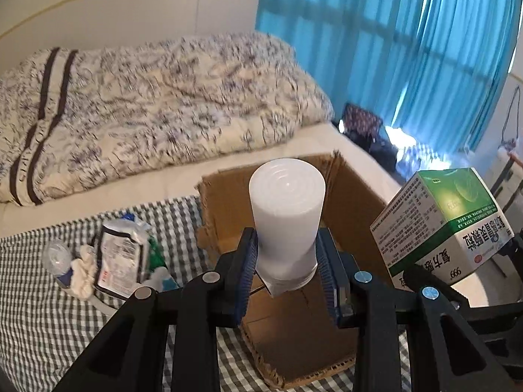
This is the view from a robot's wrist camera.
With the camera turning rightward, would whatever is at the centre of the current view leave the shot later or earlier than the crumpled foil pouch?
later
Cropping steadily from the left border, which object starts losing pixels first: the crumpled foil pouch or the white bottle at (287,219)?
the crumpled foil pouch
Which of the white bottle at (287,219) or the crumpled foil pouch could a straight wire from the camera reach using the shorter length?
the white bottle
